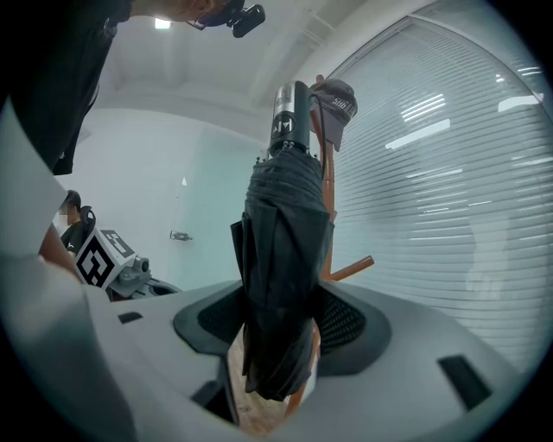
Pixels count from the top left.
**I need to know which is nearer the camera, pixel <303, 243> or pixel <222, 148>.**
pixel <303, 243>

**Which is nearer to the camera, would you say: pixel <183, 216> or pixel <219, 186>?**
pixel <183, 216>

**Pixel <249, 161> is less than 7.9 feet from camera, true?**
yes

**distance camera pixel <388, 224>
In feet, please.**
about 1.1 feet

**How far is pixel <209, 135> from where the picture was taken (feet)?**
about 4.4 feet

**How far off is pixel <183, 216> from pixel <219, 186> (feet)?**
about 1.6 feet

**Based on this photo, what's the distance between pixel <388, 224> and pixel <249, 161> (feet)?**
about 5.2 feet

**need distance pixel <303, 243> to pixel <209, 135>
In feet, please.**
about 6.0 feet

